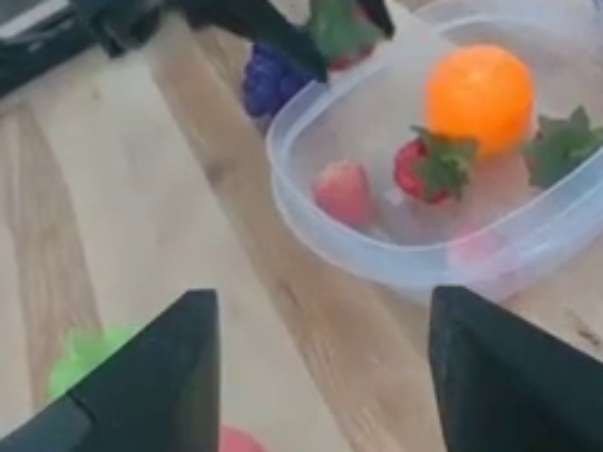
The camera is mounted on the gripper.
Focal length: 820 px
In actual dimensions, is the strawberry seen at (433, 159) or the orange ball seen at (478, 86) shorter in length?
The strawberry
Down or up in the picture: which way must the orange ball go to end up at the strawberry seen at (433, 159)?
Down
Please say which way the strawberry seen at (433, 159) must be moved horizontally for it to be centred in this photo.
Left
Which way does the orange ball need to move, left or right, to be horizontally centred in the photo?
Left
